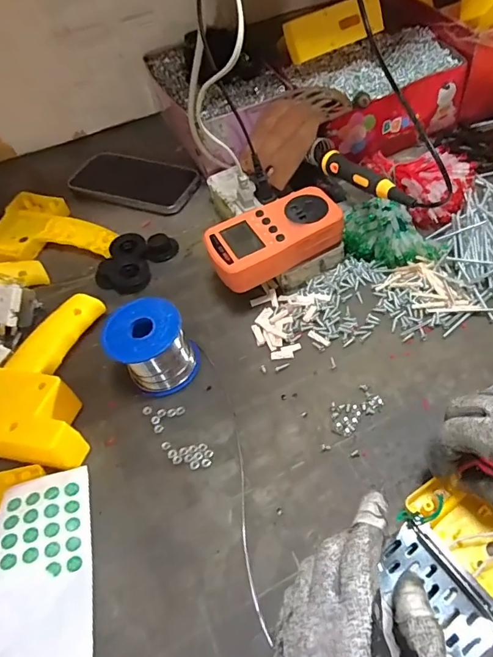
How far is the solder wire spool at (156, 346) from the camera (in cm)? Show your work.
Endpoints: (127, 302), (172, 393)
Real size ≈ 8.9 cm
Size in the image = sqrt((172 - 127)^2 + (393 - 302)^2) = 102 px
Focal length ≈ 430 px
Distance from the camera = focal length * real size / size in the image = 430 * 8.9 / 102 = 37.5 cm
